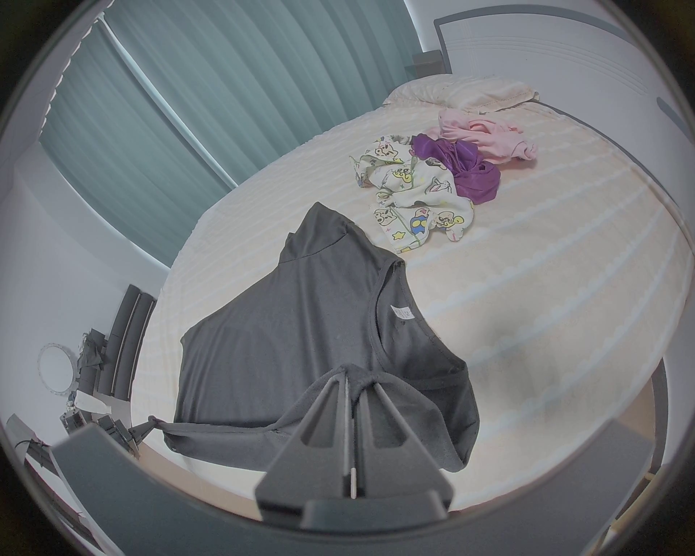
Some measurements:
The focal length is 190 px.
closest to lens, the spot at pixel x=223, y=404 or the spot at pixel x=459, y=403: the spot at pixel x=459, y=403
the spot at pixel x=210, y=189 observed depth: 131.7 cm
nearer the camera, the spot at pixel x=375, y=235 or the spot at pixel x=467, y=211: the spot at pixel x=467, y=211
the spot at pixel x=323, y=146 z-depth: 77.0 cm
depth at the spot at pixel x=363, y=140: 61.0 cm
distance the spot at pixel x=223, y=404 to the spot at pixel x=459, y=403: 37.2 cm
